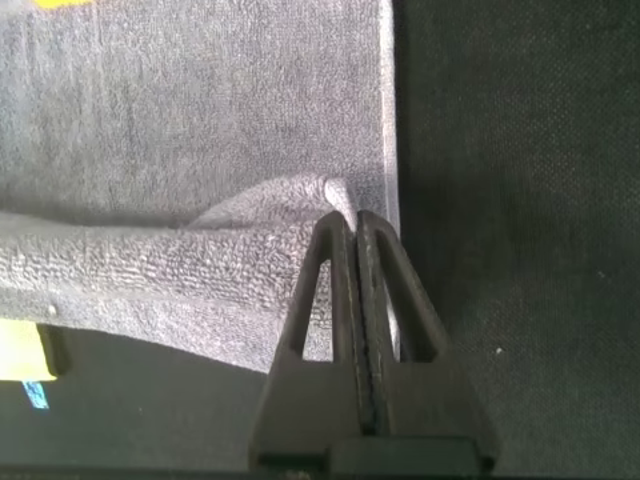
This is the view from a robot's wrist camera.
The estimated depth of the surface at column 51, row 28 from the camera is 0.234 m.
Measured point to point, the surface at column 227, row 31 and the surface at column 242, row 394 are 0.202 m apart.
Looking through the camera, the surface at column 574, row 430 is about 0.202 m away.
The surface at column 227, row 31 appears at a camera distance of 0.206 m.
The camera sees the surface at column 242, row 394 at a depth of 0.263 m.
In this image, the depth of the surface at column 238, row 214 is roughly 0.216 m.
